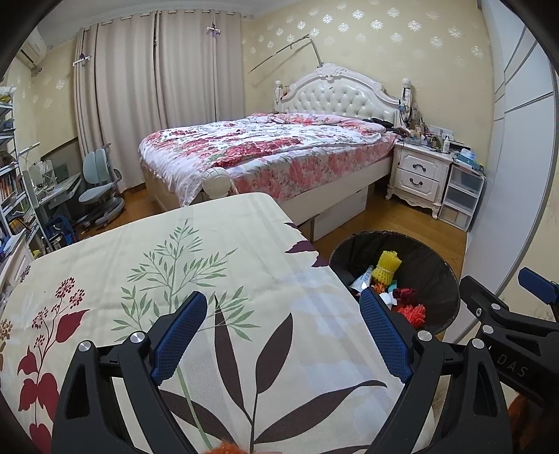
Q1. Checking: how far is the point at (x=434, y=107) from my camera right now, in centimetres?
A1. 138.8 cm.

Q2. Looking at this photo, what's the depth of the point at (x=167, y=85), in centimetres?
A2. 200.1 cm.

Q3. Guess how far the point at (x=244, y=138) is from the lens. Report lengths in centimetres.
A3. 107.6 cm.

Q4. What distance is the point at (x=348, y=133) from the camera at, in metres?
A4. 1.306 m.

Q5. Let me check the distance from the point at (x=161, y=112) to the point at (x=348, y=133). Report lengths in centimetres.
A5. 236.5 cm.

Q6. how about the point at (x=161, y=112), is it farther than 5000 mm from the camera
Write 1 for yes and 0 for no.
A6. 0

